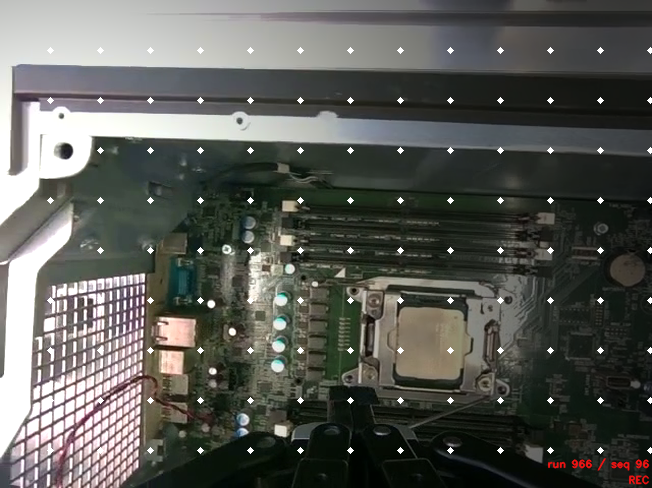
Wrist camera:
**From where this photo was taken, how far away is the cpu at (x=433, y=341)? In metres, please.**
0.245 metres

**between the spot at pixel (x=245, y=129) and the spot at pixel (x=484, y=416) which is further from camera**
the spot at pixel (x=484, y=416)

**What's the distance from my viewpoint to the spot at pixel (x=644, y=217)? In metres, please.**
0.242 metres

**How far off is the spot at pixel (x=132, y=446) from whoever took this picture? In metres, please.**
0.222 metres

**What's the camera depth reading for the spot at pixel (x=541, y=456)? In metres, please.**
0.231 metres

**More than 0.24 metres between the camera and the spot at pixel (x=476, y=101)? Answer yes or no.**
no

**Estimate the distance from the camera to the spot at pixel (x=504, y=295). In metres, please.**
0.248 metres

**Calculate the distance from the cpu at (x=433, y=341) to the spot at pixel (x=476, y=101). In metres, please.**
0.173 metres

